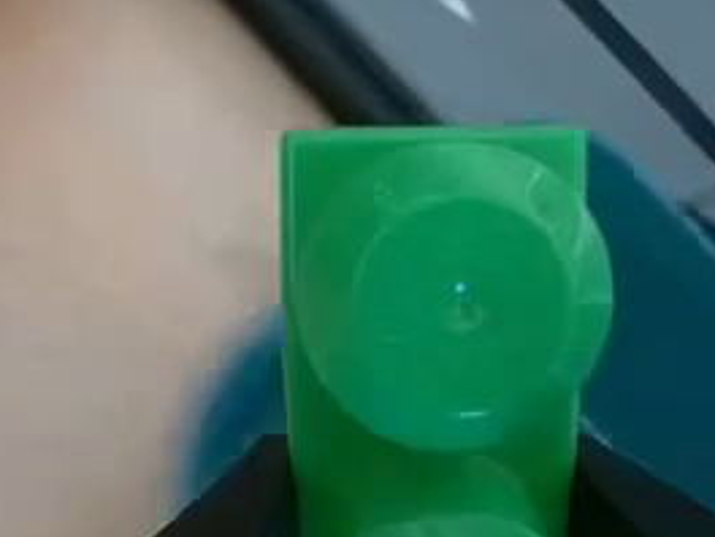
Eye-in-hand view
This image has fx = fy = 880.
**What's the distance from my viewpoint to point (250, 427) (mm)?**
Its depth is about 168 millimeters.

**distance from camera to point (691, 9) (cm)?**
Looks like 165.6 centimeters.

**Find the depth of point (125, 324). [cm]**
The depth is 24.1 centimeters.

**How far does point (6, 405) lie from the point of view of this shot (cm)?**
The camera is 22.2 centimeters from point (6, 405).

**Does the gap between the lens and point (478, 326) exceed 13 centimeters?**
no

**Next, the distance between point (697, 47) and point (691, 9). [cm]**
About 8.6 centimeters.

